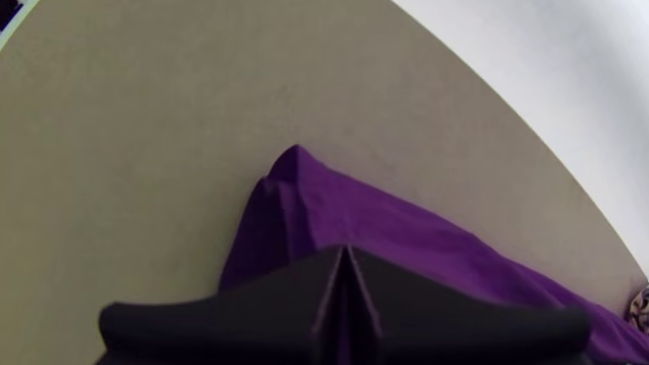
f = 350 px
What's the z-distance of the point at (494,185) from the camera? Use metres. about 0.321 metres
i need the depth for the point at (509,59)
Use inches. about 14.5 inches
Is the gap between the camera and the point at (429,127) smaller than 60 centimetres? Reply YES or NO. YES
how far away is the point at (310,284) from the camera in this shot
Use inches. about 2.8 inches
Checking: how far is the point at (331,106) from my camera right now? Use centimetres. about 26.6 centimetres
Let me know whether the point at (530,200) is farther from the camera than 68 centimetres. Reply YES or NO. NO
